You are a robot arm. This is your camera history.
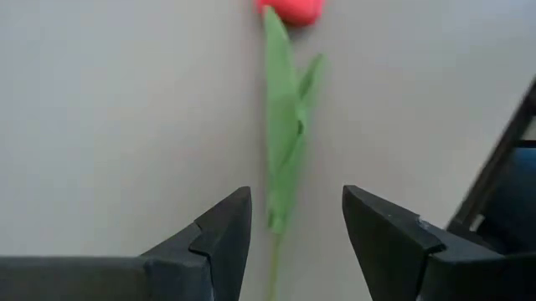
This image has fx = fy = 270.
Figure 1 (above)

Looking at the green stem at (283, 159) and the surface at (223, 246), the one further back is the green stem at (283, 159).
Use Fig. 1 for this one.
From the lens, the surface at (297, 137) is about 15.1 centimeters away.
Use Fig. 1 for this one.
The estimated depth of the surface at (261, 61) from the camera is 15.4 centimeters.
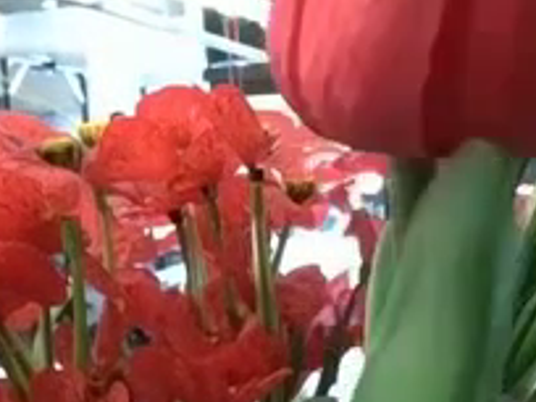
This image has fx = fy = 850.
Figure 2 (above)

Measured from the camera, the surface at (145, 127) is 16.3 centimeters away.
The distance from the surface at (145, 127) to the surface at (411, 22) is 9.2 centimeters.
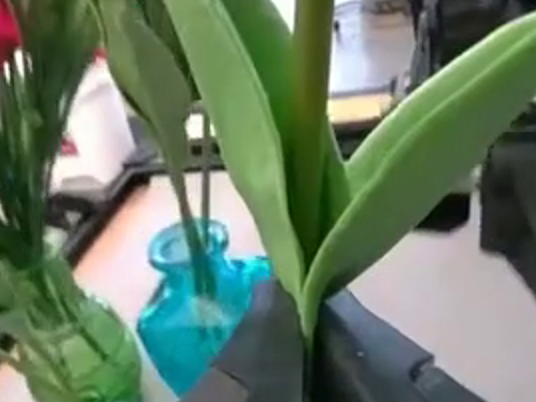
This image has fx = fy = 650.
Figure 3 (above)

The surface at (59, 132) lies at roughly 33.6 centimeters from the camera.
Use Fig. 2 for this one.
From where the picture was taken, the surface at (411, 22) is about 7.9 centimeters away.
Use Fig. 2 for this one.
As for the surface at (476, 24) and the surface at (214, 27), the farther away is the surface at (214, 27).
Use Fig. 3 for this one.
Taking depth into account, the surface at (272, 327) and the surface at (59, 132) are 27.9 centimeters apart.
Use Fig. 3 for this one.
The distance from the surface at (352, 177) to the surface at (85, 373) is 33.2 centimeters.
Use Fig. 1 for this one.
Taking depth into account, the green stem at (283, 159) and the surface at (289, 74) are 4.5 centimeters apart.
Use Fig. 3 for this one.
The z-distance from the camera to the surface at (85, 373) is 39.1 centimeters.
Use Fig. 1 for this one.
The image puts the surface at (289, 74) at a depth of 14.2 centimeters.
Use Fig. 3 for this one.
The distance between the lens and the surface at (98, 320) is 40.1 centimeters.
